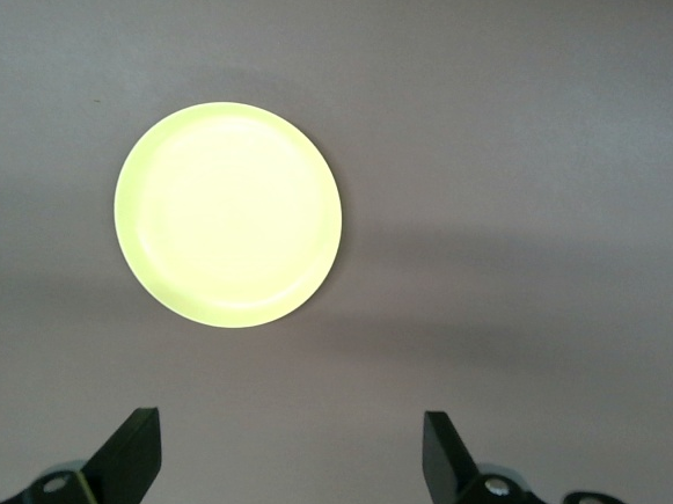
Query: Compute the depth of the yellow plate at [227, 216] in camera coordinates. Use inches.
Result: The depth is 15 in.
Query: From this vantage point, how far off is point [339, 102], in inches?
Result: I'd estimate 14 in.
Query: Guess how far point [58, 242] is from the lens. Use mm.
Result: Somewhere near 376 mm.
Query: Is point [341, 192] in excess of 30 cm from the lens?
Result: Yes.
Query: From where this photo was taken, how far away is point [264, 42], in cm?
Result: Around 35 cm.
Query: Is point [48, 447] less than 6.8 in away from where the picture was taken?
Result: No.
